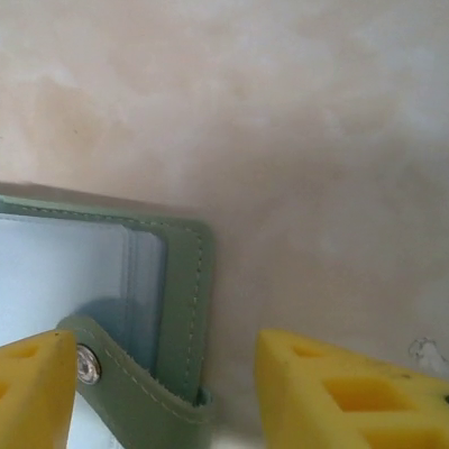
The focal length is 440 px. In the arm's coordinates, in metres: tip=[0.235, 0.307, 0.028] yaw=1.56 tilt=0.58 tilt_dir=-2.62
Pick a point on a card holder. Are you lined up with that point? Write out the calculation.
Card holder: at (138, 397)
Spot straight below the gripper: (185, 331)
Offset right in the picture ≈ -0.008 m
Offset up in the picture ≈ -0.012 m
Picture right, in the arm's axes = (cos(yaw), sin(yaw)) = (cos(1.56), sin(1.56)) = (0.011, 1.000)
Picture up, in the arm's axes = (-sin(yaw), cos(yaw)) = (-1.000, 0.011)
Move = offset right · picture right + offset up · picture up = -0.008 · (0.011, 1.000) + (-0.012) · (-1.000, 0.011) = (0.012, -0.008) m
New position = tip + move = (0.235, 0.307) + (0.012, -0.008) = (0.247, 0.299) m
Length of the move = √(0.012² + (-0.008)²) = 0.014 m
Lined up (within 0.02 m)? 0.014 < 0.02, so yes
